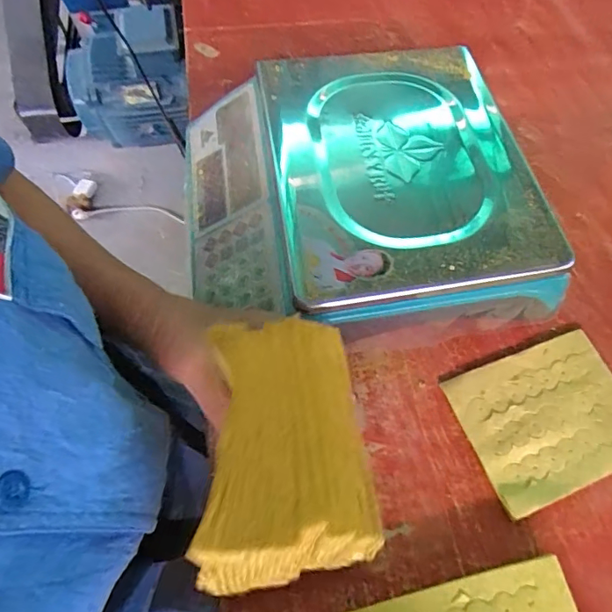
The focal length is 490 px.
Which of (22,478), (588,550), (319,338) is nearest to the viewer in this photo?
(22,478)

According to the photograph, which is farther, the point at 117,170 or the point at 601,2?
the point at 117,170

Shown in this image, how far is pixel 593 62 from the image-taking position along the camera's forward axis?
0.65 metres

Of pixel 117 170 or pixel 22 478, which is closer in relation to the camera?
pixel 22 478

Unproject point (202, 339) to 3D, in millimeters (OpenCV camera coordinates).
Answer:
(-61, 21, 320)

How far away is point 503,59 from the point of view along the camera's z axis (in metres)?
0.68

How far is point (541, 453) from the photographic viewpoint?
0.39m

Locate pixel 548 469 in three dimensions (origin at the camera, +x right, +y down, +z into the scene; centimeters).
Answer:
(20.5, 13.7, 38.6)

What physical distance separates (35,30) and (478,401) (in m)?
1.61

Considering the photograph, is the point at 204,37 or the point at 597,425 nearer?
the point at 597,425

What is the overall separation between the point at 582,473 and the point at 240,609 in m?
0.29

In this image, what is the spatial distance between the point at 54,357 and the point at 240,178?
282mm

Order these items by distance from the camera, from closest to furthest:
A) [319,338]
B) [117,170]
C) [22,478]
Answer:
[22,478], [319,338], [117,170]

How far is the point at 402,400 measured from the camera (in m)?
0.43

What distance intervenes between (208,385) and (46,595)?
0.402 feet

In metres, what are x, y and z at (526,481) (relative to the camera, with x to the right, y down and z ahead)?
(0.184, 0.145, 0.381)

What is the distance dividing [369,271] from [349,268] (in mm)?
15

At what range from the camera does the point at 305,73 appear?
1.623ft

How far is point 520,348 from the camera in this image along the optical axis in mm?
446

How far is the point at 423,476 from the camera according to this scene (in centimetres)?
39.5

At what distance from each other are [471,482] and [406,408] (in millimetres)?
81

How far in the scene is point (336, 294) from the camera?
1.212ft

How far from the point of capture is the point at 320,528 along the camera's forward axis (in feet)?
0.74
